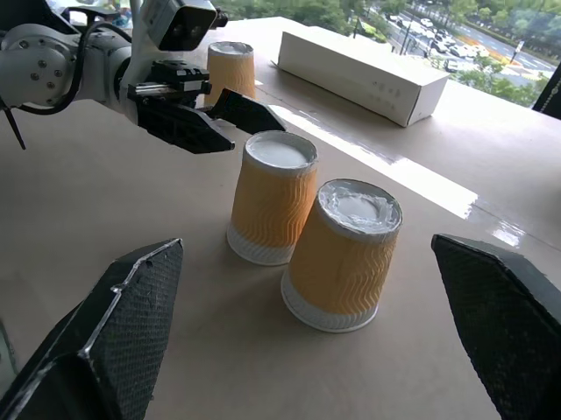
The white box — how wide is it in reality, in millimeters?

approx. 100 mm

Report the longest visible dimension of the white box. Use millimeters.

approx. 279 mm

depth from camera for the white box
Use millimeters.

approx. 513 mm

